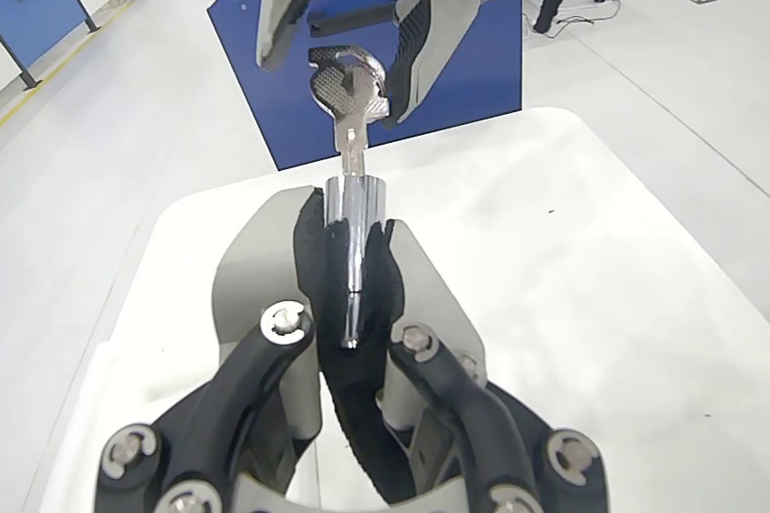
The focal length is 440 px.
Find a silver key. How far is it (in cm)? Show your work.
Location: (346, 83)
Edge pixels: (342, 46), (360, 174)
Apparent span = √((360 − 342)² + (174 − 46)²) = 129 px
Real span ≈ 4.0 cm
Depth = focal length × real span / apparent span = 440 × 4.0 / 129 = 13.6 cm
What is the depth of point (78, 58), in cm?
403.6
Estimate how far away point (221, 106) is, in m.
2.380
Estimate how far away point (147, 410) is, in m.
0.366
